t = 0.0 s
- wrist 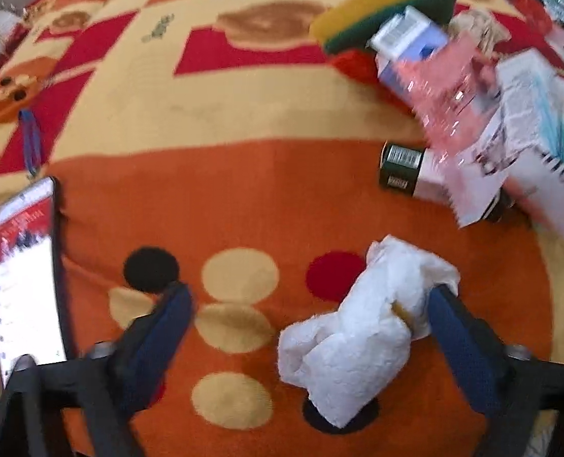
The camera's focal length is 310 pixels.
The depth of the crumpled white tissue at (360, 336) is 9 centimeters.
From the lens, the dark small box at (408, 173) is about 15 centimeters away.
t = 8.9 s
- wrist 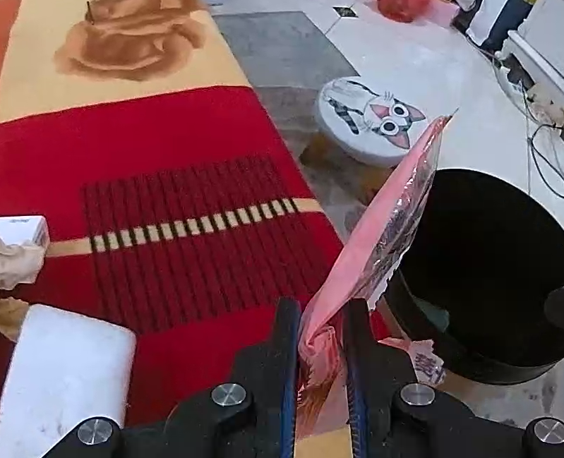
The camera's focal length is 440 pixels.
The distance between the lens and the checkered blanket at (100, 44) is 37 centimeters.
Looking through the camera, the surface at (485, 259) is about 43 centimeters away.
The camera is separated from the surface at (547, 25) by 133 centimeters.
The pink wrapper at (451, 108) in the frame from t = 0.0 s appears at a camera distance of 11 centimeters.
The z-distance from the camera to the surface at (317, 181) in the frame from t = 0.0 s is 18 centimeters.
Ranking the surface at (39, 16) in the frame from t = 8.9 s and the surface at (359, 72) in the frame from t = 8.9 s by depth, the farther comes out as the surface at (359, 72) in the frame from t = 8.9 s.
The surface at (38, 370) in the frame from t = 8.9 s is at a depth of 16 centimeters.
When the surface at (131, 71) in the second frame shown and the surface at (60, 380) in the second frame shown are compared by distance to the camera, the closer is the surface at (60, 380) in the second frame shown.
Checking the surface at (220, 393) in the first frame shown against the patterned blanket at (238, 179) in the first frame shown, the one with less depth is the surface at (220, 393) in the first frame shown.
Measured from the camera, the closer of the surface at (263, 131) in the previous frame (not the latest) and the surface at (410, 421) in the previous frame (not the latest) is the surface at (410, 421) in the previous frame (not the latest).
